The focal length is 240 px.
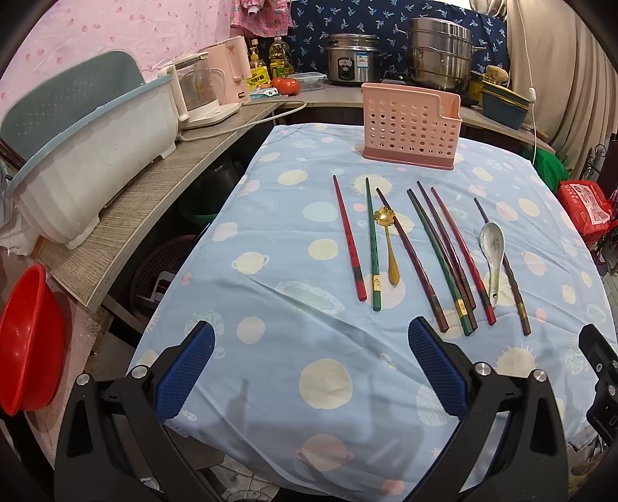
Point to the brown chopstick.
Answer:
[515,289]

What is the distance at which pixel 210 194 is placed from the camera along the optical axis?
646 millimetres

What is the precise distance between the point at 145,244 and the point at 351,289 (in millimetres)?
651

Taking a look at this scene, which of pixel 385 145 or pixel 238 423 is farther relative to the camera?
pixel 385 145

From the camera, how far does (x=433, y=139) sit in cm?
35.9

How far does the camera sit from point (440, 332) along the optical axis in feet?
0.643

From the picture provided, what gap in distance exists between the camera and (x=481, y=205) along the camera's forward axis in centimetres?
31.0

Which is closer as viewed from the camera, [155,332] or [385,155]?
[155,332]

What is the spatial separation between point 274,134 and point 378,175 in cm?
32.1

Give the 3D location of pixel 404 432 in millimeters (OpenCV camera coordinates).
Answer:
(78, 149, 140)

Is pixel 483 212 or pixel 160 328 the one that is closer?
pixel 160 328

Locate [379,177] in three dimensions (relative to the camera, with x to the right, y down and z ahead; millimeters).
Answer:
(120, -124, 380)

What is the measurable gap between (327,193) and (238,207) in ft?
0.468

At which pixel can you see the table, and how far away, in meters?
(270, 347), 0.209 meters

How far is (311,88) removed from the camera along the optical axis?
2.664 ft

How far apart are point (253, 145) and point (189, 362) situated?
0.773 m

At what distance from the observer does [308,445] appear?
0.144 m

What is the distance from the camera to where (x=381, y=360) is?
18.9 cm

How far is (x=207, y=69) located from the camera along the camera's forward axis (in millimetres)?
474
